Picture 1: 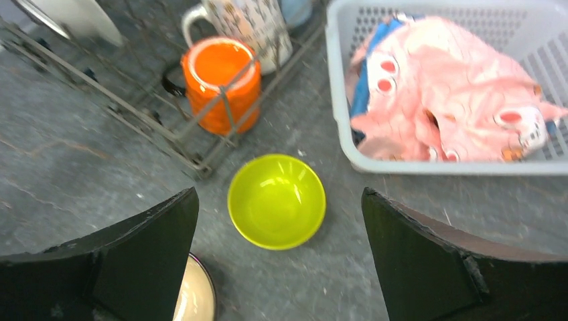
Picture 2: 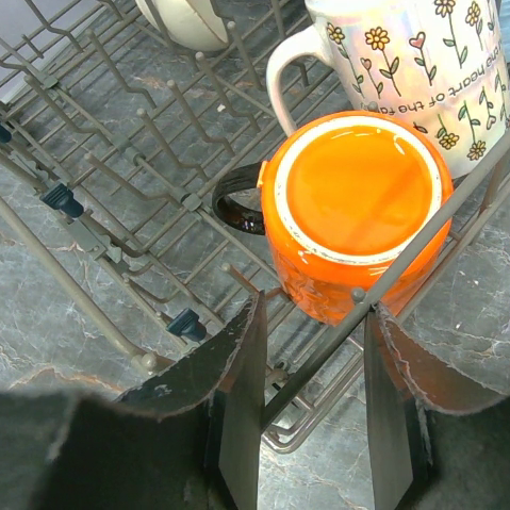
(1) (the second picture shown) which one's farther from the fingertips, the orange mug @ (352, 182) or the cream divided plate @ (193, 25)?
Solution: cream divided plate
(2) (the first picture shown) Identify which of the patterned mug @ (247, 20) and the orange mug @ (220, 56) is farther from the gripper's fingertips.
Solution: patterned mug
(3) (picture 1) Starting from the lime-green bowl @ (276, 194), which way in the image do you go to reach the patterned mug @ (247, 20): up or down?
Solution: up
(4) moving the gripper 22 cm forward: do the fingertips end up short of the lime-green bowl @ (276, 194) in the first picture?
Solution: no
